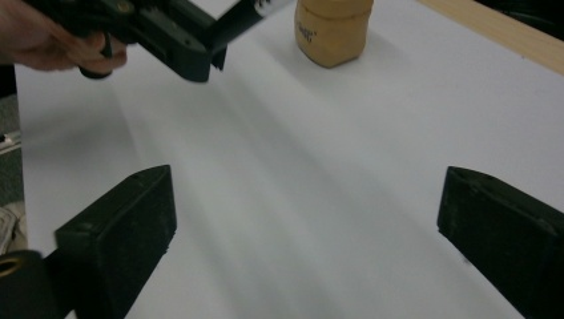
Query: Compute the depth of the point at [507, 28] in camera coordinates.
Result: 36.5 cm.
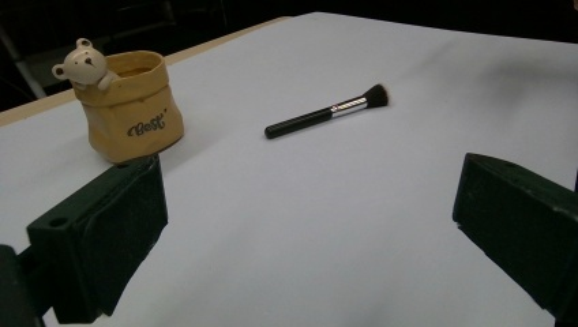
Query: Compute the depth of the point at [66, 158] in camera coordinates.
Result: 27.0 cm.
